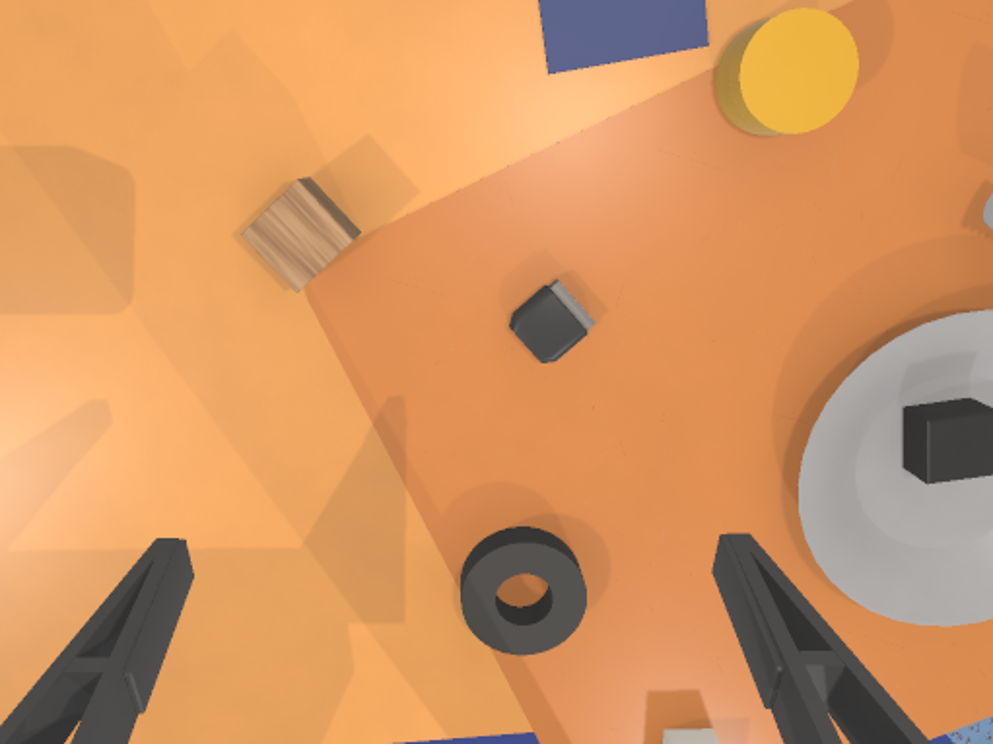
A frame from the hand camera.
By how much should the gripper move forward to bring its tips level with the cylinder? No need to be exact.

Looks like 27cm.

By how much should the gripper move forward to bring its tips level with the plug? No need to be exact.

Looks like 25cm.

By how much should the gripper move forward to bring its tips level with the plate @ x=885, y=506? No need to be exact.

Looks like 23cm.

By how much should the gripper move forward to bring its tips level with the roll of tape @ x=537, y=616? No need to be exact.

Looks like 21cm.

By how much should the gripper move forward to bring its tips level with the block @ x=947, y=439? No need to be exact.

Looks like 22cm.

